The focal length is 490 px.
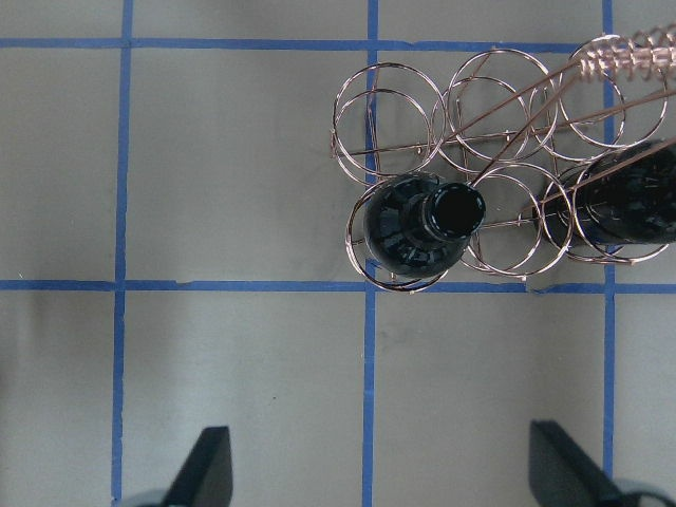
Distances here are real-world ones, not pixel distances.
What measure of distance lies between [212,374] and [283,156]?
0.22 meters

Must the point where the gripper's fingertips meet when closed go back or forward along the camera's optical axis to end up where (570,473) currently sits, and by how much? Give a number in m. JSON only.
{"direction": "back", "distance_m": 0.041}

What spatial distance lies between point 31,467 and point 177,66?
418 mm

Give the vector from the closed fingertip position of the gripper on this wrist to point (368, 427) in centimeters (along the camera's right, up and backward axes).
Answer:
(1.2, -11.3, -31.8)

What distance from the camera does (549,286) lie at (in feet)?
1.58

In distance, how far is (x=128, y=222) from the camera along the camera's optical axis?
1.564 ft

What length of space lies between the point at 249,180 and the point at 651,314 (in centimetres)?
41.8

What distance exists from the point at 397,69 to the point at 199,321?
316 mm

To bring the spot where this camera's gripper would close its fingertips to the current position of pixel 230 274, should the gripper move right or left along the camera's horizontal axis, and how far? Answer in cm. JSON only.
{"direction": "left", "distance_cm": 12.2}

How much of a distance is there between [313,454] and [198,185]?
0.940ft

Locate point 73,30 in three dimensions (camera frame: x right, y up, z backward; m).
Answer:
(-0.267, 0.217, -0.478)

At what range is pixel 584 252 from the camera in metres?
0.48

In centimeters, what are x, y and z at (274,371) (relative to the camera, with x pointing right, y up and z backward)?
(-6.9, -11.8, -47.7)

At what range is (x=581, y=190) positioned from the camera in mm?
377

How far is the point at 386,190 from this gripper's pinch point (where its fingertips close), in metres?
0.20

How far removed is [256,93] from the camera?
1.573 feet

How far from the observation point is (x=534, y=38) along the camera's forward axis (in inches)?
19.05

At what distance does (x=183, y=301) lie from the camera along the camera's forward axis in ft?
1.56

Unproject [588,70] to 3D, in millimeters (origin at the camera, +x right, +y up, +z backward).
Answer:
(90, 66, -179)

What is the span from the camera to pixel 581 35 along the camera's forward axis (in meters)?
0.48

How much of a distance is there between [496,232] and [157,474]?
408 mm

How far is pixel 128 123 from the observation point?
0.48 metres
